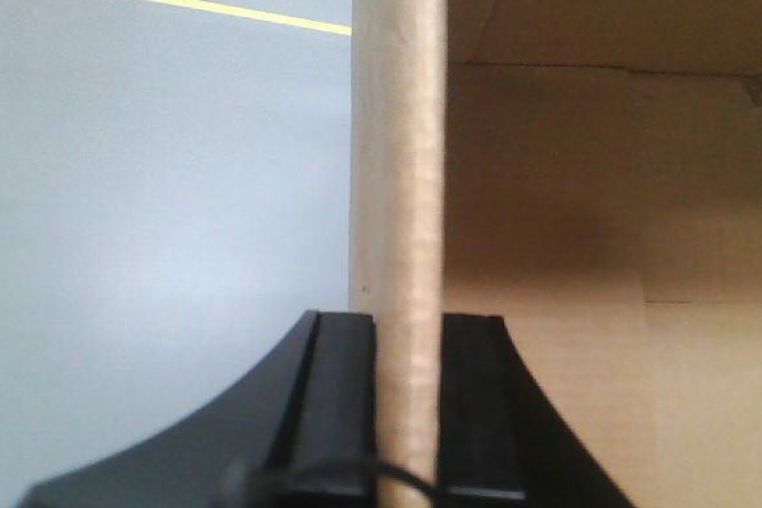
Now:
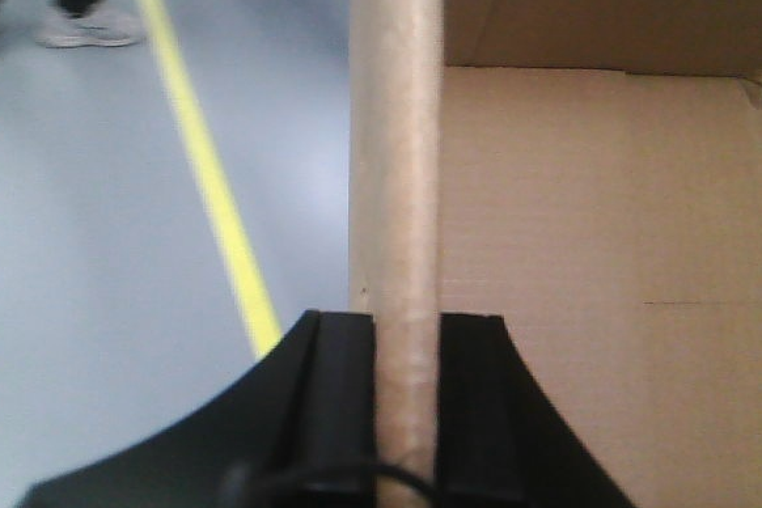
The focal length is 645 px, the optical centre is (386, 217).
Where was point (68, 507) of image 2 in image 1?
on the gripper
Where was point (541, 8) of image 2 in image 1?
[535, 11]
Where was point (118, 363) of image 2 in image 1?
[118, 360]
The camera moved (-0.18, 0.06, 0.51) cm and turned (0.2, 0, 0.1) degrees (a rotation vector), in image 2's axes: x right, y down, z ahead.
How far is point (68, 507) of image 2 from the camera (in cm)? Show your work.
Match in image 1: it moves with the camera, so can't triangulate
Depth ≈ 5.9 cm
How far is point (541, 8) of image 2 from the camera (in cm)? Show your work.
Match in image 1: (535, 11)
Lens distortion: small
Without the rotation = (535, 11) rotated by (-0.2, 0, -0.1) degrees = (534, 13)
Disparity in x = 534 - 541 = -7 px, too small to triangulate
Depth ≈ 29.5 cm
